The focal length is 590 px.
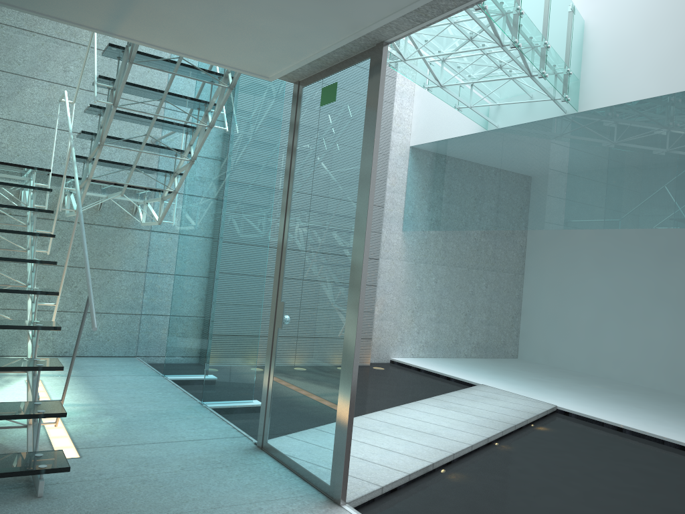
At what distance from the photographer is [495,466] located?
3.50m

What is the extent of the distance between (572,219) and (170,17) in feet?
13.3

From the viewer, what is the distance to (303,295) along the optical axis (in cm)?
303

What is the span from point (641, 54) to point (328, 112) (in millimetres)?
3328

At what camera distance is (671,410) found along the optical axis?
556 centimetres

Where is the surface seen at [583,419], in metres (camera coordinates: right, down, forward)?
(2.04, 1.55, 5.01)

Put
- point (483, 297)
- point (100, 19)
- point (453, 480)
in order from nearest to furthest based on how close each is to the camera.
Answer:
1. point (100, 19)
2. point (453, 480)
3. point (483, 297)

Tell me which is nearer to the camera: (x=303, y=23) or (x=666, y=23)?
(x=303, y=23)

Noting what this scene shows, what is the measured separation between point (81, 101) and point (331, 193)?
3557mm

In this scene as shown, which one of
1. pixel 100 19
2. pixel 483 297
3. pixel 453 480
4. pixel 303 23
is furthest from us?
pixel 483 297

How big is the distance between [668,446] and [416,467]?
2.40 meters

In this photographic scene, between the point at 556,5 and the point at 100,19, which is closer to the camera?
the point at 100,19

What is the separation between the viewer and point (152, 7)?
2.44 meters

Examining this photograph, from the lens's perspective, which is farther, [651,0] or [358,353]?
[651,0]

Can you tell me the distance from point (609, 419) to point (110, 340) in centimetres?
444

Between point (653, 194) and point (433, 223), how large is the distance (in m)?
2.62

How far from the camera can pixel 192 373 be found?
14.1 ft

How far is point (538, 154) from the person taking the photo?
18.8 ft

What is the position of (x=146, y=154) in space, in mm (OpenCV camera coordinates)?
(-1890, -784, 5706)

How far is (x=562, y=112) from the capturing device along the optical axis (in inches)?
219

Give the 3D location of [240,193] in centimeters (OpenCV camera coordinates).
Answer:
(-67, -28, 391)

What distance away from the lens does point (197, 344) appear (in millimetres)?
4267

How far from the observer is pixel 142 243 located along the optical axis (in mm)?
5693
